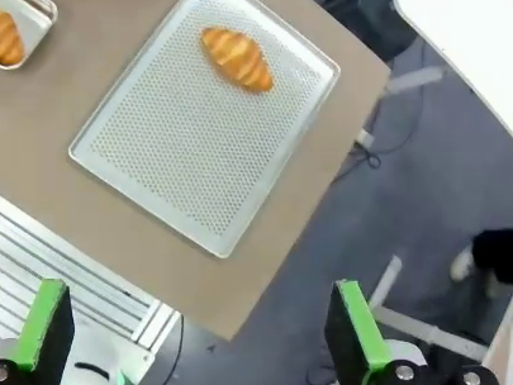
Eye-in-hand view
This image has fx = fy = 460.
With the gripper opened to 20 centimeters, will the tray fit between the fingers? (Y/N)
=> N
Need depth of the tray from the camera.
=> 73.2 centimeters, roughly.
